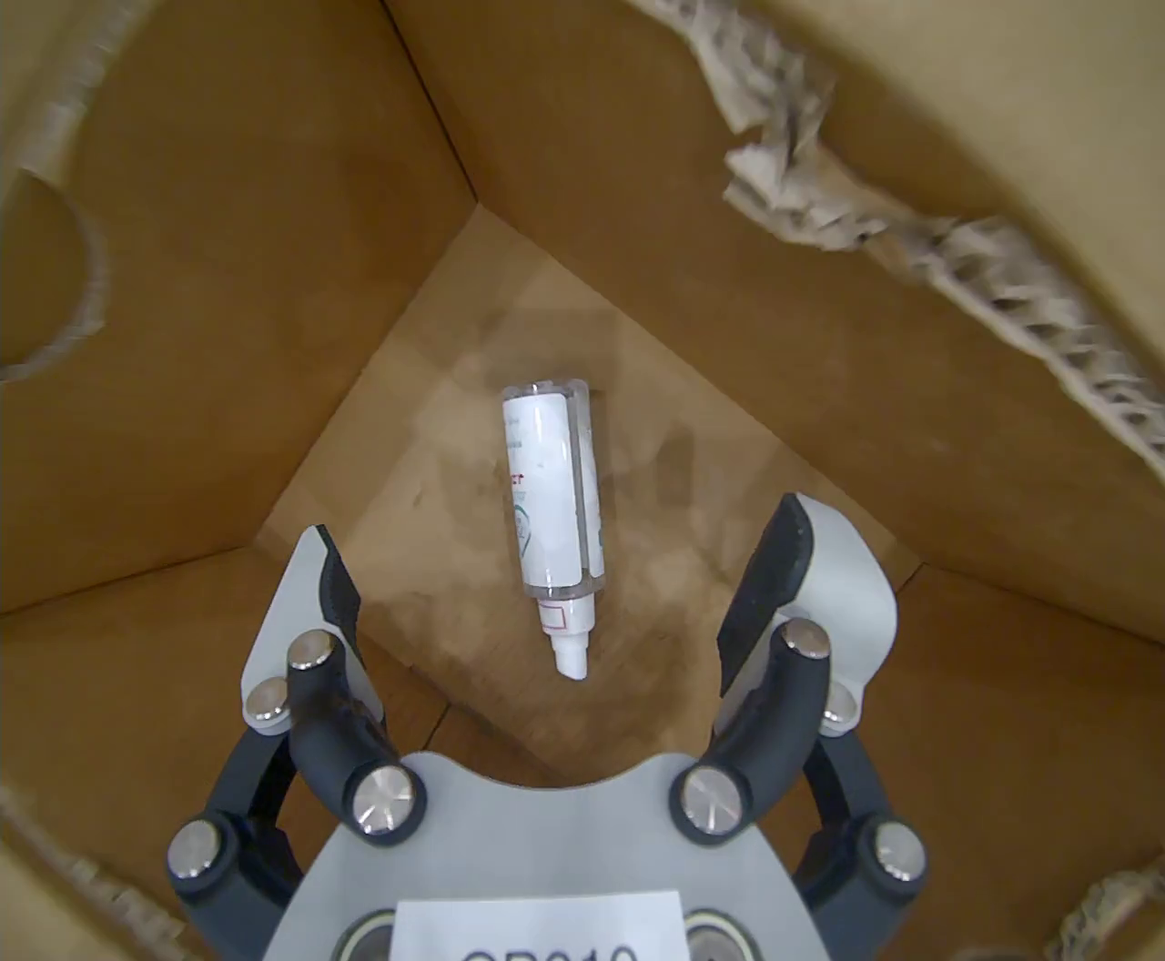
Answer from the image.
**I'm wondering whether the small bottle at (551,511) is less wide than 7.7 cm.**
yep

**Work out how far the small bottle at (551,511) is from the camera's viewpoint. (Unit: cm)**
The camera is separated from the small bottle at (551,511) by 19.2 cm.

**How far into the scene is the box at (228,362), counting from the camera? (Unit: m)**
From the lens, the box at (228,362) is about 0.153 m away.

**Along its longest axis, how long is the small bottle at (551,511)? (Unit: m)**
Based on the photo, the length of the small bottle at (551,511) is estimated at 0.138 m.

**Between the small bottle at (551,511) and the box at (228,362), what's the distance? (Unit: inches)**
Taking depth into account, the small bottle at (551,511) and the box at (228,362) are 5.2 in apart.

